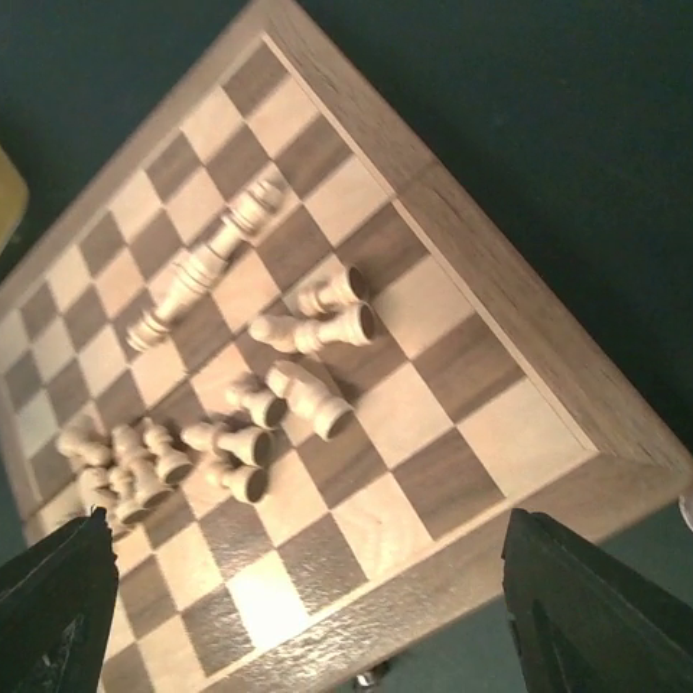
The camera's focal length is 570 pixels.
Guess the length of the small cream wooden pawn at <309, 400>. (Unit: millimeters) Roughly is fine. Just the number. 37
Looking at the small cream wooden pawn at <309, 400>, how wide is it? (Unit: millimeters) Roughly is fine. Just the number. 16
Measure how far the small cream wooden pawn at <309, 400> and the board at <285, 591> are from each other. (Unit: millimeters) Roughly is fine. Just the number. 80
